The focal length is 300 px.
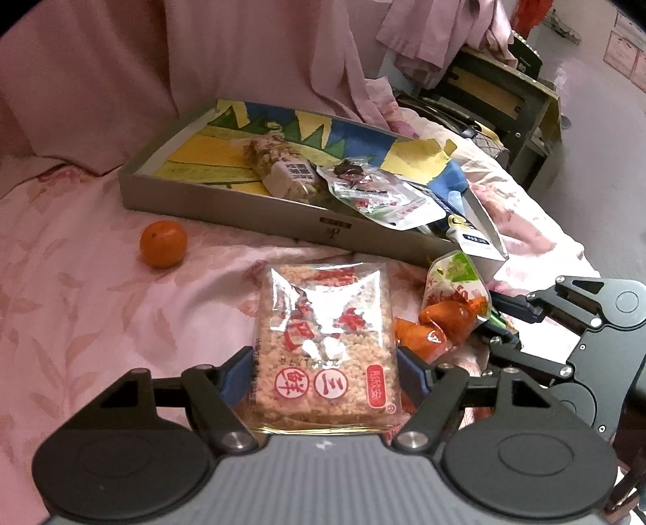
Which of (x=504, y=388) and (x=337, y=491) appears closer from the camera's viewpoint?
(x=337, y=491)

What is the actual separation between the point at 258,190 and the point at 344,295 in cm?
16.2

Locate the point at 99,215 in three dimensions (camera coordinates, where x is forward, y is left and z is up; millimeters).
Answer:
(185, 180, 52)

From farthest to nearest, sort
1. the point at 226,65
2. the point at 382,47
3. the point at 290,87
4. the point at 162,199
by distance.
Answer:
the point at 382,47, the point at 290,87, the point at 226,65, the point at 162,199

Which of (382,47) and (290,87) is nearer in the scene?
(290,87)

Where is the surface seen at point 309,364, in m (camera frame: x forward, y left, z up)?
(0.133, 0.007, -0.038)

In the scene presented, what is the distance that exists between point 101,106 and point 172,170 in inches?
6.31

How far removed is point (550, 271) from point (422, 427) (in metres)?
0.388

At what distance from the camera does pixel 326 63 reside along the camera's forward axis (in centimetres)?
37.3

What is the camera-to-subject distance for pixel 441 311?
17.5 cm

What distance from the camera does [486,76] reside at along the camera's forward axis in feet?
1.930

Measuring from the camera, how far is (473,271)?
17.2 cm

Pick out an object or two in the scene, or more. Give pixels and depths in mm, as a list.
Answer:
- orange snack bag [440, 319]: 173 mm
- mandarin [164, 244]: 173 mm
- nut bar [283, 170]: 243 mm
- grey box [242, 210]: 214 mm

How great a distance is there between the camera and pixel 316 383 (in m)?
0.129

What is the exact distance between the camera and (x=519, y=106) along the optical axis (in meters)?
0.564

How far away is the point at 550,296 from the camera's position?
6.68 inches

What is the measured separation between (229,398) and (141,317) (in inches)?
3.38

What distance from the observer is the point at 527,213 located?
0.359 m
